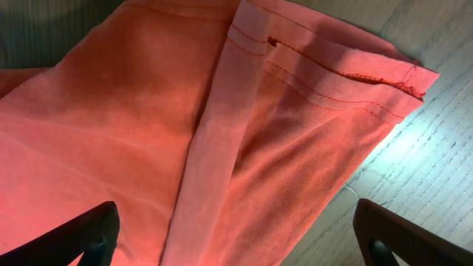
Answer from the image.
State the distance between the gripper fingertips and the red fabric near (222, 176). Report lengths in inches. 3.0
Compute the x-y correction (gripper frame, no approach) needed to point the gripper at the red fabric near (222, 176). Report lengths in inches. 0.3 to the left; 1.2 down
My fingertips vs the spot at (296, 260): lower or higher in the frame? higher
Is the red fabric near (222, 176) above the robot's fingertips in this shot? yes
